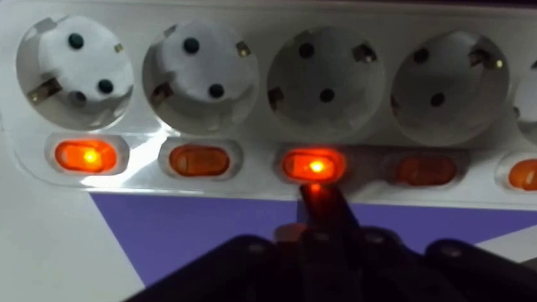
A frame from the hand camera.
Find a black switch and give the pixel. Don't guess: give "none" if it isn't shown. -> none
